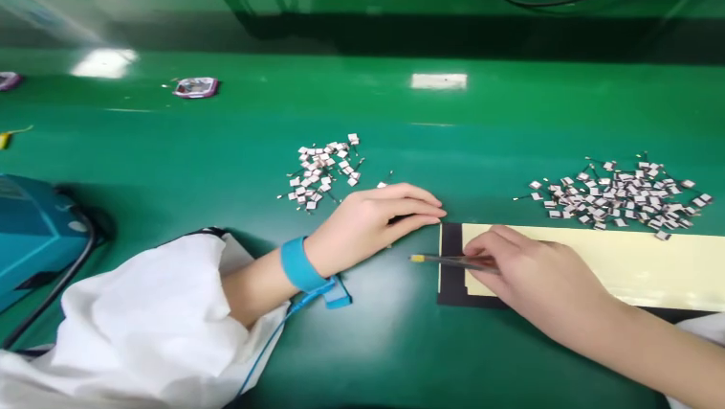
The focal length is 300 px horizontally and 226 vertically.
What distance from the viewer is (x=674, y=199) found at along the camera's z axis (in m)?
0.238

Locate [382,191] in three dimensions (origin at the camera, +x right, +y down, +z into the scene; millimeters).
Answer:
(17, -15, 242)

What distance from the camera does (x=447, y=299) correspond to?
25.9cm

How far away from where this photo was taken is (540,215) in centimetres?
26.0

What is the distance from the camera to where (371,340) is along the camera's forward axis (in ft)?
0.849

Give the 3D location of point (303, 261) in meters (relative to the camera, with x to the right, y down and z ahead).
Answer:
(-0.041, 0.053, 0.243)

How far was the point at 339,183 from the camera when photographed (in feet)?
1.006

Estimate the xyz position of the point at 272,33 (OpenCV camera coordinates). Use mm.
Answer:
(-223, -556, 679)

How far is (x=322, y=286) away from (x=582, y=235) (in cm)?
22.8

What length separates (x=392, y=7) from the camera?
50.8 centimetres

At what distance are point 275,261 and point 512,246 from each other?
177 mm

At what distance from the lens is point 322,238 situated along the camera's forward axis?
24.5 cm

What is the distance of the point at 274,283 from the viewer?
0.247m

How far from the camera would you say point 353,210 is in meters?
0.232
